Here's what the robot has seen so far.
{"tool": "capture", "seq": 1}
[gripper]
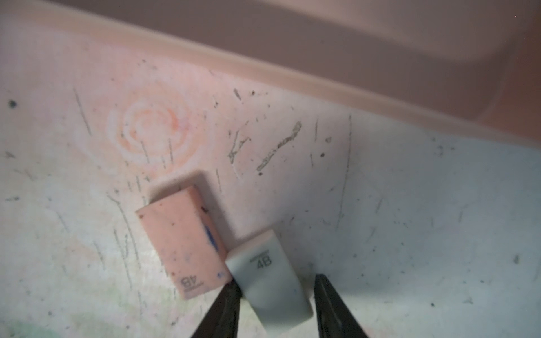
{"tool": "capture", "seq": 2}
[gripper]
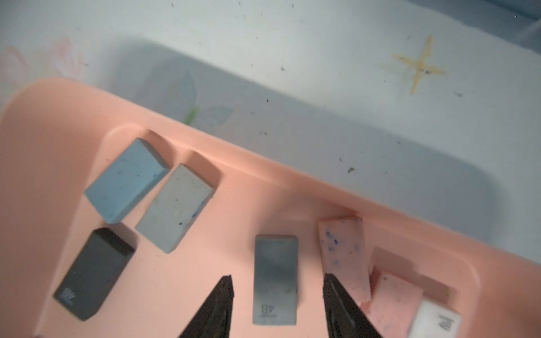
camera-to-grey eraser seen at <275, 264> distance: 11.1 cm.
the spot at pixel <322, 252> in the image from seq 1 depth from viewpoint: 9.7 cm.
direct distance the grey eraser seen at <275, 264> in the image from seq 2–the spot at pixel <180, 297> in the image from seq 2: 6.7 cm.
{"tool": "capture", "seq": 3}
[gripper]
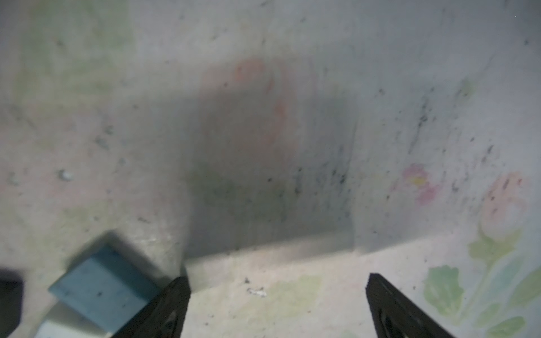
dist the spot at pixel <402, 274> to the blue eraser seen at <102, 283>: 15.8 cm.
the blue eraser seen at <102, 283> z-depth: 8.1 cm.
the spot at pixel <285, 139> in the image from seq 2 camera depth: 12.5 cm.
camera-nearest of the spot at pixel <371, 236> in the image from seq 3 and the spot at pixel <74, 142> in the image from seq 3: The spot at pixel <74, 142> in the image from seq 3.
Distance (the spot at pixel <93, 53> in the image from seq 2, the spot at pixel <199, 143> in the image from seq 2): 9.8 cm.
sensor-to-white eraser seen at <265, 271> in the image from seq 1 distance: 8.7 cm.
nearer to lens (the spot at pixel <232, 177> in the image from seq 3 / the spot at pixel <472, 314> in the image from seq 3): The spot at pixel <232, 177> in the image from seq 3.
